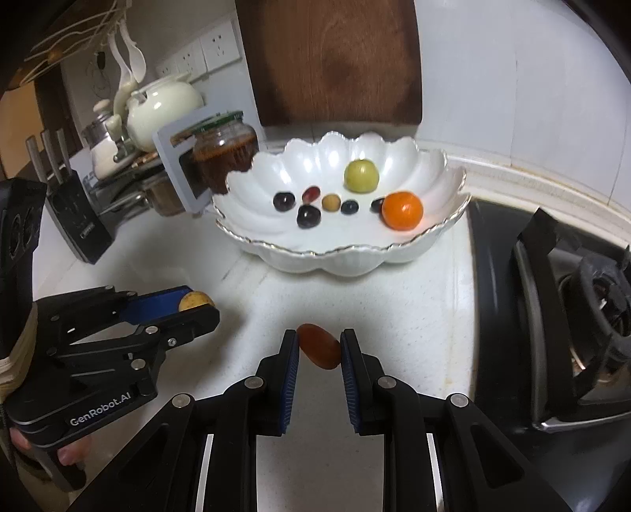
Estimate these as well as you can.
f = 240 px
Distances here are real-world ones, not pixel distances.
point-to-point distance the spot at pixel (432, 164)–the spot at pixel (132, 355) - 34.7 cm
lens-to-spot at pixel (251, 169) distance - 31.1 cm
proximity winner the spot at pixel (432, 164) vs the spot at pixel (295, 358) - the spot at pixel (295, 358)
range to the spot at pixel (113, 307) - 11.5 cm
